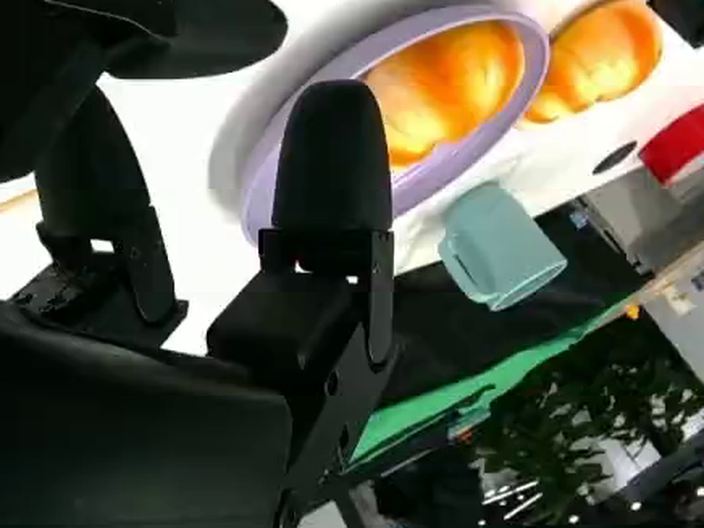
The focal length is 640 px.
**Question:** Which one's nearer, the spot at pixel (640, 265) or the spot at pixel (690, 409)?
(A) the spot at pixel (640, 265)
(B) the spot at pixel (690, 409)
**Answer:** A

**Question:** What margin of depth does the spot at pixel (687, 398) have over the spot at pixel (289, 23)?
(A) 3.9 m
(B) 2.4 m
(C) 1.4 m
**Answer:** A

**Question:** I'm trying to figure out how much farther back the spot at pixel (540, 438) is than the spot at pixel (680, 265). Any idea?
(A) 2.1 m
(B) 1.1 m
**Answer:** A

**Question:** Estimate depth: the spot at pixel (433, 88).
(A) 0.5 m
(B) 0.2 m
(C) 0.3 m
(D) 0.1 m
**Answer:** C

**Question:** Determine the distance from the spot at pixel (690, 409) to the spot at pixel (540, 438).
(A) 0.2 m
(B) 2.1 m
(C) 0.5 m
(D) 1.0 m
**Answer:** D

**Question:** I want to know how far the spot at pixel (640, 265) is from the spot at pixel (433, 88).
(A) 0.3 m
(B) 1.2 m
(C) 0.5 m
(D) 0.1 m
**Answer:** B

